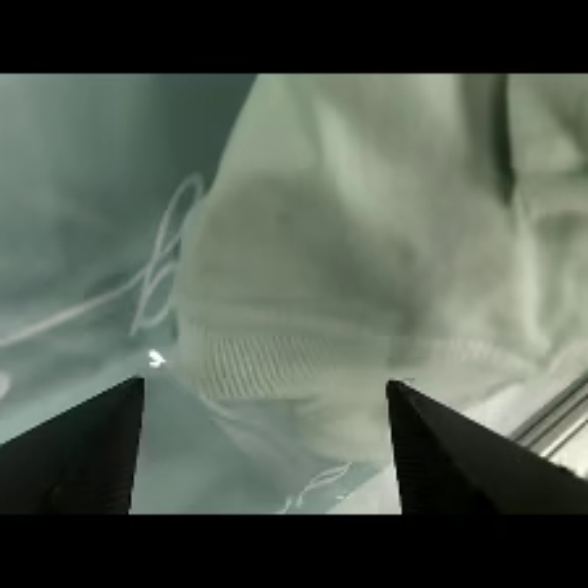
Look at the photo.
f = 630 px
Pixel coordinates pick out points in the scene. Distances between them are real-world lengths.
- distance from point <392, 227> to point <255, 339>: 0.068 m.
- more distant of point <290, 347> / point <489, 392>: Point <489, 392>.
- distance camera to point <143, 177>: 0.160 m.
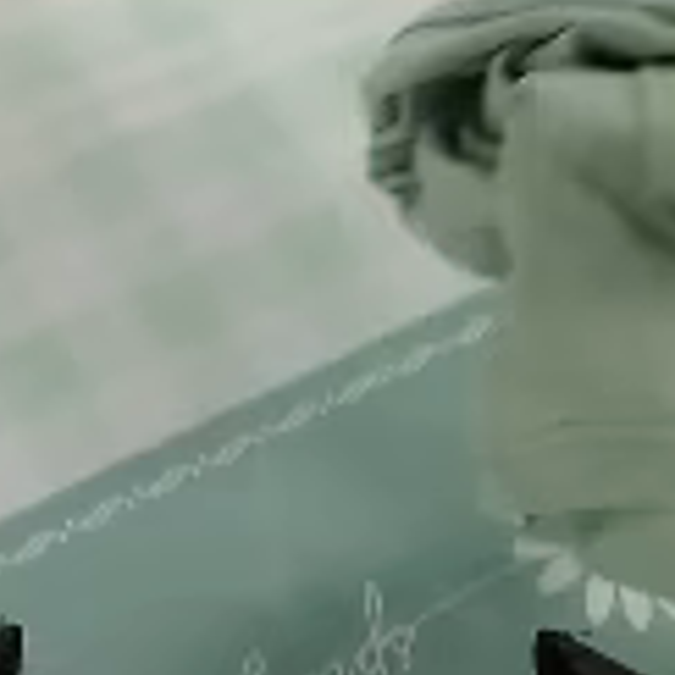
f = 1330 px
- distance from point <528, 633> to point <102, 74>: 0.350 m.
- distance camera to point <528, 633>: 0.611 m.
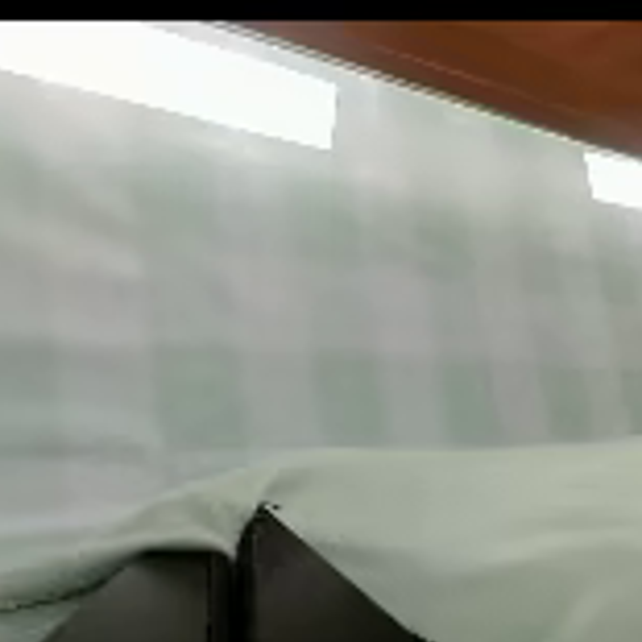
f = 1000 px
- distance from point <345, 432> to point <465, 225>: 0.141 m.
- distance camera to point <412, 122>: 0.478 m.
